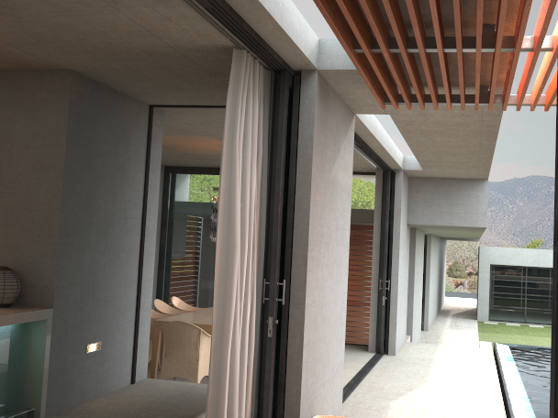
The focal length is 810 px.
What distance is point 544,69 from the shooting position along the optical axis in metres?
5.39

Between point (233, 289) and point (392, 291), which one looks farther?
point (392, 291)

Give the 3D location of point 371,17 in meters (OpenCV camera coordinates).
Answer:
(0.48, -1.00, 4.19)

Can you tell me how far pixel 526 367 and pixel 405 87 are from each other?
29.6ft

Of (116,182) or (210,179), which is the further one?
(210,179)

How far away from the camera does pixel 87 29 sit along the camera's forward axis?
5.52m

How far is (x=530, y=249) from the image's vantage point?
30.3 metres

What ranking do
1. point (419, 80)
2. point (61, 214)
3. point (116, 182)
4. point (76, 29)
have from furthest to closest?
point (116, 182) > point (61, 214) > point (419, 80) > point (76, 29)

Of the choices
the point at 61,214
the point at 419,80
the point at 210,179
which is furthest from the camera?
the point at 210,179

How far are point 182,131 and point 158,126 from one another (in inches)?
72.3

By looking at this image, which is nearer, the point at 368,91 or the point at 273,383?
the point at 273,383

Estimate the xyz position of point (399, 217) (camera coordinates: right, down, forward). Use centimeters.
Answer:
(214, 15, 1442)

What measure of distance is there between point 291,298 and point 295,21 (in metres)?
2.16

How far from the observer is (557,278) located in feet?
7.00

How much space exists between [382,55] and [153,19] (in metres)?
1.70

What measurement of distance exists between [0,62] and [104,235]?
1.89 meters

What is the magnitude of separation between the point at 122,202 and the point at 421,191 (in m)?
8.81

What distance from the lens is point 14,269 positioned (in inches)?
274

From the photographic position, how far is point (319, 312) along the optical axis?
698 cm

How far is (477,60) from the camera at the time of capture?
501 centimetres

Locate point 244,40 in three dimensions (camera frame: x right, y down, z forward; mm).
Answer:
(-232, -1137, 5424)

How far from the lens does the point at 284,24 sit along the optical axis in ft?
17.3

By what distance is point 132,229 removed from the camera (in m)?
8.37
